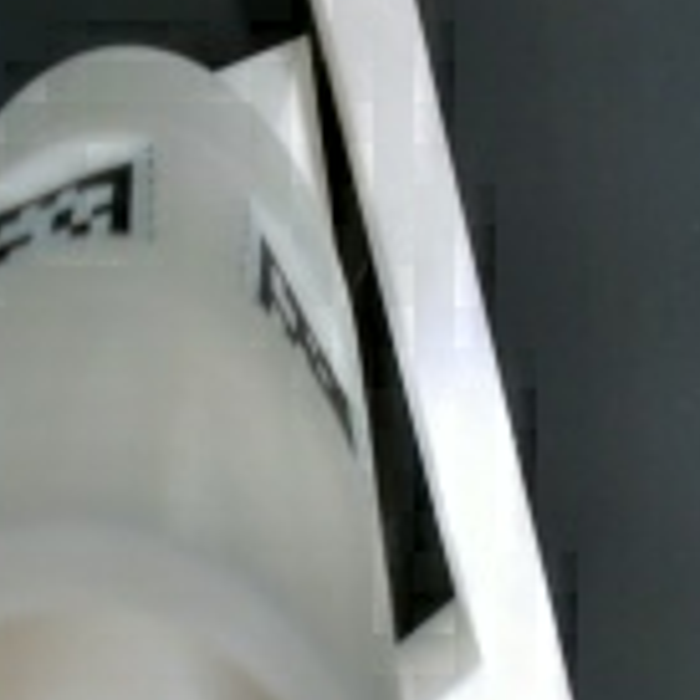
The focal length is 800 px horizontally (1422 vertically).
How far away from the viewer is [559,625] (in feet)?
0.82

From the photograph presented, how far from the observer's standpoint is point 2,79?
0.698 feet

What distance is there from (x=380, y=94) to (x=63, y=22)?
0.09 meters

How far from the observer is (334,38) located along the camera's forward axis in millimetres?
192

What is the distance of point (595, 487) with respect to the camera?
246mm

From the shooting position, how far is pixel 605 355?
9.55 inches

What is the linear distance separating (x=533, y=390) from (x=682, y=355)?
0.05 metres

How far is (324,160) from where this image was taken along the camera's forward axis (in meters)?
0.22

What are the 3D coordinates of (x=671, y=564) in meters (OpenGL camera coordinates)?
(0.100, -0.038, -0.252)

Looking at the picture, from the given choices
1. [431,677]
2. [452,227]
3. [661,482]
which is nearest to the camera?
[452,227]

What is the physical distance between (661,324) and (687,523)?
1.47 inches

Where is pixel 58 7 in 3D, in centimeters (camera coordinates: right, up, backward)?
(-7.6, 5.0, -21.3)

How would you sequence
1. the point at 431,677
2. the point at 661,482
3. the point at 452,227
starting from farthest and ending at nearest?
the point at 661,482, the point at 431,677, the point at 452,227

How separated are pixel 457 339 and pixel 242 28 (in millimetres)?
75

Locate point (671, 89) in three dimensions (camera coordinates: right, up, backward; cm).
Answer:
(9.3, 4.2, -23.7)

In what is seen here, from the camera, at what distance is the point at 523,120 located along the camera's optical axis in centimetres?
23.2

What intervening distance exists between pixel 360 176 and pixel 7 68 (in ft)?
0.31

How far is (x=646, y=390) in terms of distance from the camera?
245 millimetres

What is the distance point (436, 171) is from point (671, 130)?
3.28 inches

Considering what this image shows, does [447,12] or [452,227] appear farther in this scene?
[447,12]

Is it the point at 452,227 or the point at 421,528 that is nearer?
the point at 452,227

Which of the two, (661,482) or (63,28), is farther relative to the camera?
(661,482)

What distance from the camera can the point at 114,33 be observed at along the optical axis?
8.46 inches
